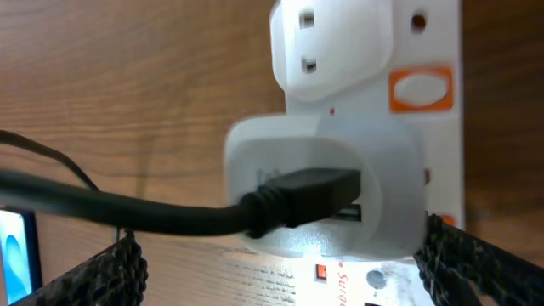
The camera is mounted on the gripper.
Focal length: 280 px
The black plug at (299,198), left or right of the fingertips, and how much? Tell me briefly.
Best guess: 6 millimetres right.
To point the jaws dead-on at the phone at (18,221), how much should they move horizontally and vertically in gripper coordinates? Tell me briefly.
Move the gripper 271 millimetres left and 119 millimetres down.
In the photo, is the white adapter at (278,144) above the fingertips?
Yes.
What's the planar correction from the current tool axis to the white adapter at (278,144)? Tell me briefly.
You'd move 3 millimetres right and 36 millimetres up.
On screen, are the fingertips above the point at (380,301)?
Yes.
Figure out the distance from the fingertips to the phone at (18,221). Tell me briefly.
About 337 millimetres straight-line.
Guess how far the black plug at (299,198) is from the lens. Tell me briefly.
Looks like 52 millimetres.
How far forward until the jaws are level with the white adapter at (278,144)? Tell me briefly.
10 millimetres ahead.
